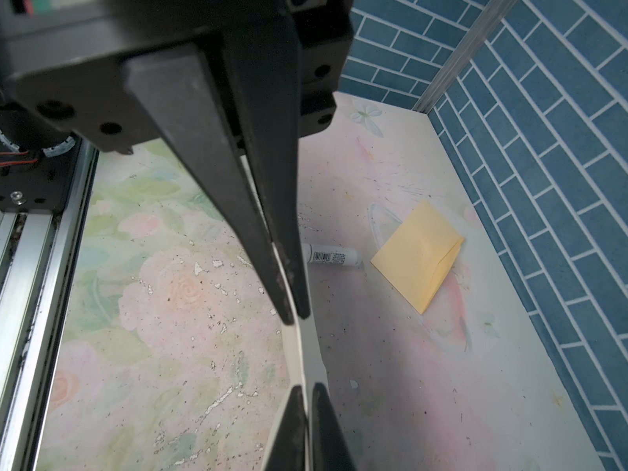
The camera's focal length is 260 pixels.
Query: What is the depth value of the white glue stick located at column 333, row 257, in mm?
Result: 384 mm from the camera.
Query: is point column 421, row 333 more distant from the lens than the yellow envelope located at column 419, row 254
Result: no
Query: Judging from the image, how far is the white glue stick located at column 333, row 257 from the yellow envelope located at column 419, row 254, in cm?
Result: It's about 19.0 cm.
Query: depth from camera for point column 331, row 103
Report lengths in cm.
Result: Roughly 12.3 cm from the viewpoint.
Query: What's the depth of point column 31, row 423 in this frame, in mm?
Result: That's 215 mm.
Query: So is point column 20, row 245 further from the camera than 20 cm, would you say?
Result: yes
